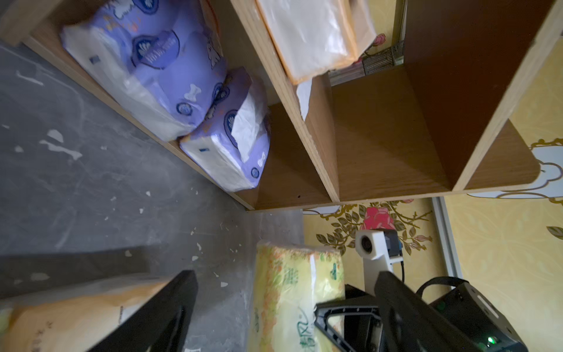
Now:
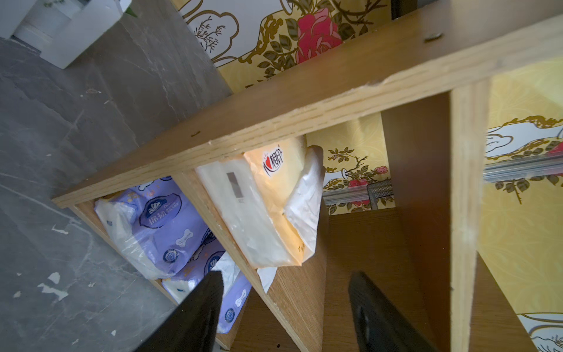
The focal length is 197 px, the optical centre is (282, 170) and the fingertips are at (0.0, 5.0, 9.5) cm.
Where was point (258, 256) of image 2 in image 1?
[303, 60]
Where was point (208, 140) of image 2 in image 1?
out of view
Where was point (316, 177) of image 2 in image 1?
out of view
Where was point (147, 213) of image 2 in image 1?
[138, 54]
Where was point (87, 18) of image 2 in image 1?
out of view
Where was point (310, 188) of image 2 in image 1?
out of view
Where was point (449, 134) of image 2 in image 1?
out of view
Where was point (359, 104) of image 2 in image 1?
out of view
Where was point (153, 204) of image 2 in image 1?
[142, 45]
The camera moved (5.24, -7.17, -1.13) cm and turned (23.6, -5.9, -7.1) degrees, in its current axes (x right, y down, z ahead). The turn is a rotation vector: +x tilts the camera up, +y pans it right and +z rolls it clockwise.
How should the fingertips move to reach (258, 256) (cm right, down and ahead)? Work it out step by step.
Match in image 1: (303, 60)
Lens distortion: small, but non-square pixels can throw off triangulation
Depth ≈ 15.5 cm
Right of the camera ≈ -1.9 cm
Down from the camera ≈ 6.3 cm
Offset = (right, down, depth) - fingertips = (-1.9, 6.3, 15.5) - (0.0, 5.0, 9.5) = (-1.9, 1.3, 6.0) cm
Would the fingertips close on that exact spot? no
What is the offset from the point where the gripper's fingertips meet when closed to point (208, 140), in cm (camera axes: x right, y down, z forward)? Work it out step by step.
Match in image 1: out of view, so can't triangulate
Depth ≈ 10.8 cm
Right of the camera = (x - centre x) * depth / focal length = (208 - 282) * 10.8 / 197 = -4.1 cm
Down from the camera = (y - centre y) * depth / focal length = (140 - 170) * 10.8 / 197 = -1.6 cm
Offset = (right, down, depth) - fingertips = (-4.1, -1.6, 10.8) - (0.0, 5.0, 9.5) = (-4.1, -6.6, 1.3) cm
Would the fingertips close on that exact spot? no
